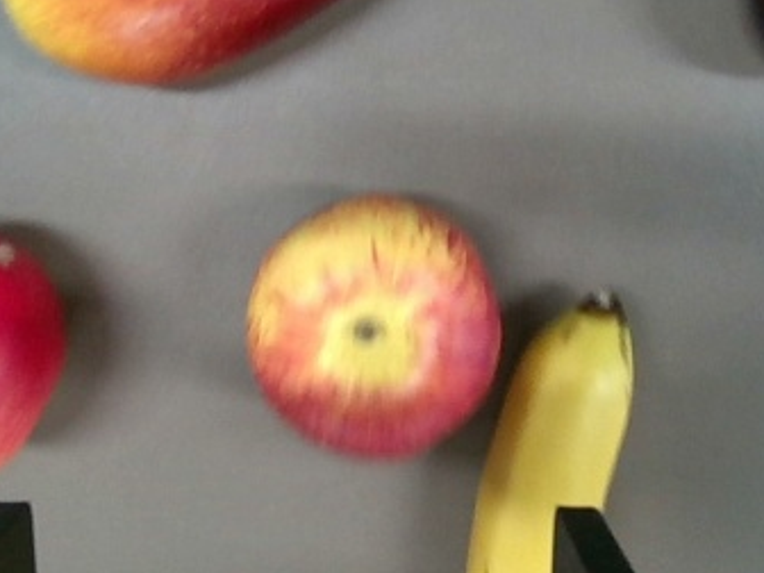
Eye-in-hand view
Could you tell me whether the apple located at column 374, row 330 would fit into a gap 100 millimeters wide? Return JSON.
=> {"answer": true}
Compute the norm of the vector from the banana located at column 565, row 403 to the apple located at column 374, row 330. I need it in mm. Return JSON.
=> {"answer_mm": 69}
